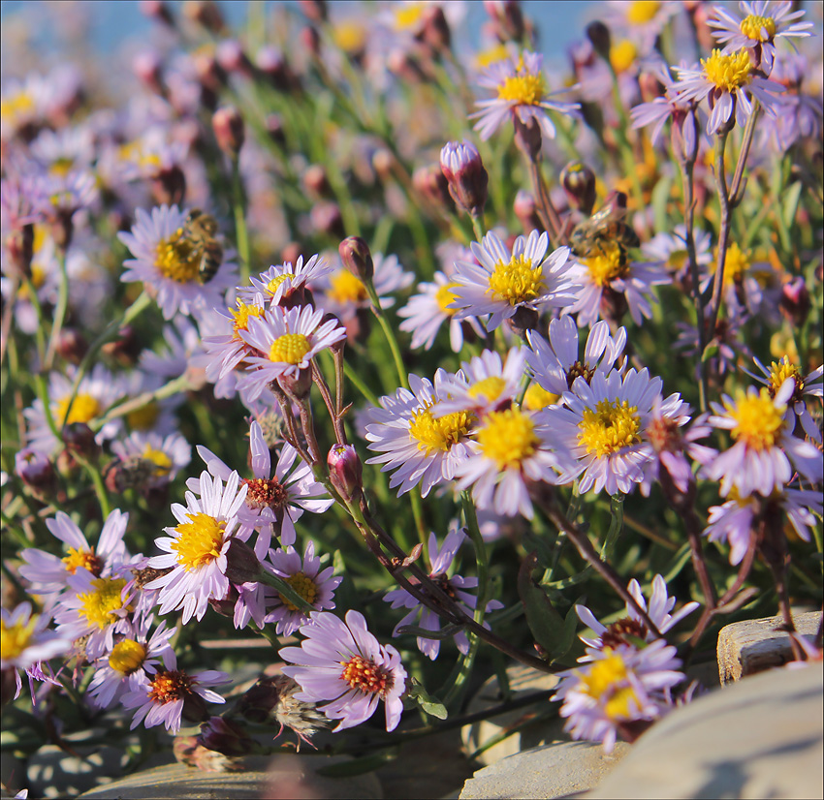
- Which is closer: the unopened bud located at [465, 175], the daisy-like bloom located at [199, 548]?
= daisy-like bloom
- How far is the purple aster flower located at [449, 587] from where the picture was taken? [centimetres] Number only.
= 30.2
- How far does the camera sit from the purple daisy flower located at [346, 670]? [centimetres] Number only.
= 27.5
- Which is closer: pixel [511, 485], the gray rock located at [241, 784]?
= pixel [511, 485]
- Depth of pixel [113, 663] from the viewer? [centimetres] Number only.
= 29.3
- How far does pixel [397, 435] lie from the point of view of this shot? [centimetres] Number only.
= 28.9
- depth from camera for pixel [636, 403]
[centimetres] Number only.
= 28.1
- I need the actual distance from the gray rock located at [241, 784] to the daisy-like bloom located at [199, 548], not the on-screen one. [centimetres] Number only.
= 7.0
